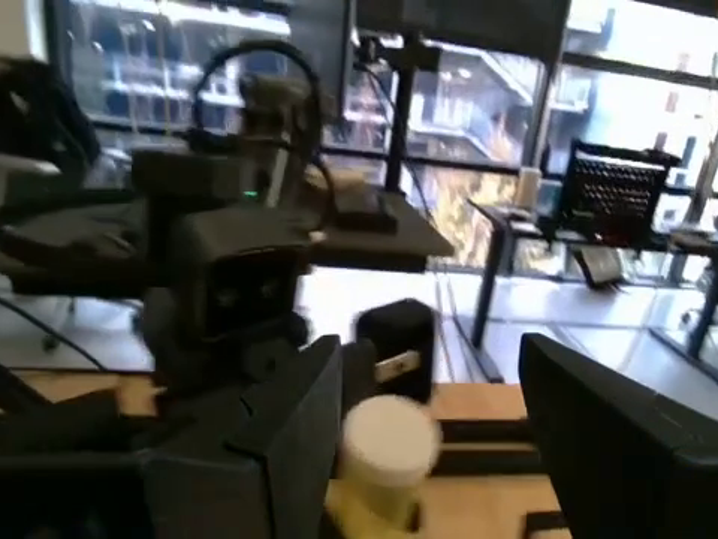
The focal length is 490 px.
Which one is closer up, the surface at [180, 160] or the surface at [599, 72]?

surface at [180, 160]

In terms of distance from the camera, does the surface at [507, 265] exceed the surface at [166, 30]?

Yes.

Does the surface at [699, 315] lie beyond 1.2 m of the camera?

Yes.

